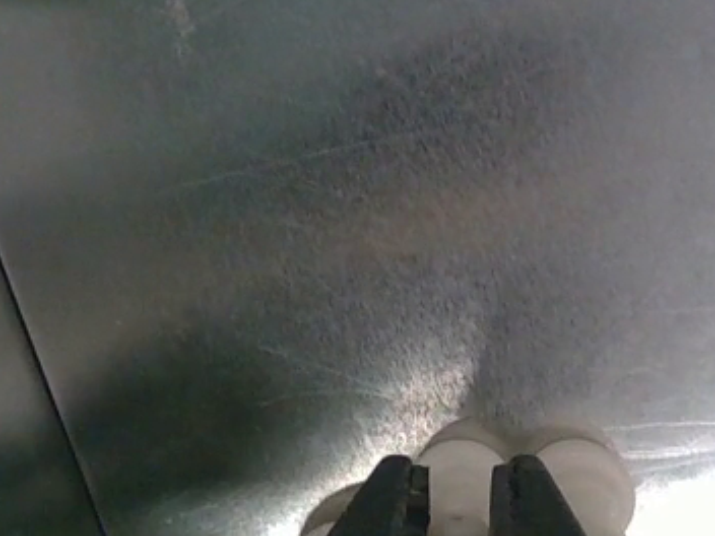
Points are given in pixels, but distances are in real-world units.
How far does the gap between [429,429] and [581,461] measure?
22 millimetres

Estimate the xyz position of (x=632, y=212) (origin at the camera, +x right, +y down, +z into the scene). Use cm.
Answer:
(3.7, -0.7, 10.3)

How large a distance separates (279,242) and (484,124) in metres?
0.032

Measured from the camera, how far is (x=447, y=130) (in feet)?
0.342

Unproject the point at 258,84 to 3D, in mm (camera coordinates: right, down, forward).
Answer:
(-13, -24, 106)

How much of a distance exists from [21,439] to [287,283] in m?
0.040

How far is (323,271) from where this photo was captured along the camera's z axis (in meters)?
0.110

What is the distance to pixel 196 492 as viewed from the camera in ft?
0.388

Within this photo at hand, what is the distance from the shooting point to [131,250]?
11.3cm

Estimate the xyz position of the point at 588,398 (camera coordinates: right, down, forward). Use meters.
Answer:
(0.032, 0.018, 0.109)

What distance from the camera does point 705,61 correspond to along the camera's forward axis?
0.098 metres

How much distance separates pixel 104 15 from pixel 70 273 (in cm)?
3.5

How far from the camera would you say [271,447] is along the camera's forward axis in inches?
4.55

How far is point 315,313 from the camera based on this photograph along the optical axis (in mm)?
111

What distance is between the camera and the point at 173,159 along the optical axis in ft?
0.359

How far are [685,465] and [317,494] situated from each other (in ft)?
0.171

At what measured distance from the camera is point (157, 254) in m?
0.112

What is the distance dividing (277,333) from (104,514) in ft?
0.120
